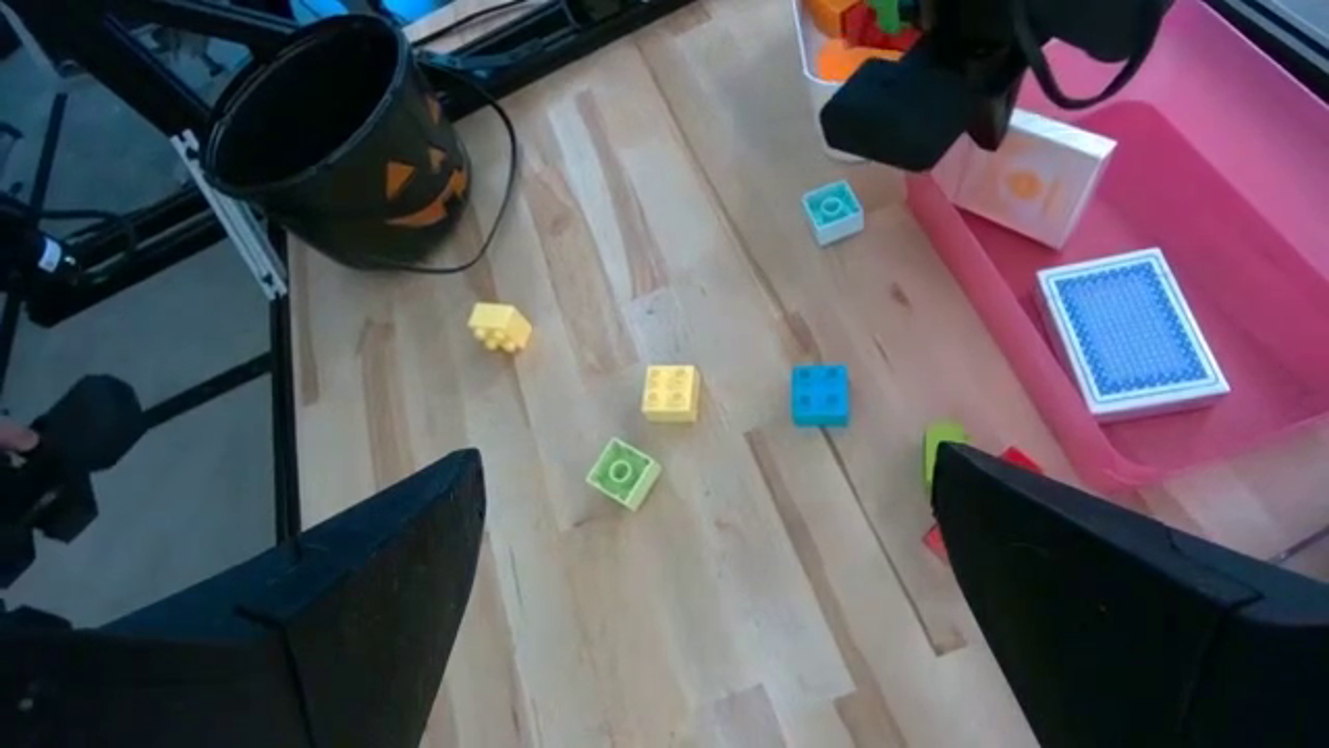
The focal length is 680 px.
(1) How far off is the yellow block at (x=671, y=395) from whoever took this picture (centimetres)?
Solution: 42.6 centimetres
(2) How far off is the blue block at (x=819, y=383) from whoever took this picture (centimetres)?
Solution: 40.1 centimetres
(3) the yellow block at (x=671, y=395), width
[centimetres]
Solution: 3.4 centimetres
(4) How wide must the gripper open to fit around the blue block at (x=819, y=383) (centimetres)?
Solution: 3.2 centimetres
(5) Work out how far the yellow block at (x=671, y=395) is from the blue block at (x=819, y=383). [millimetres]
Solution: 91 millimetres
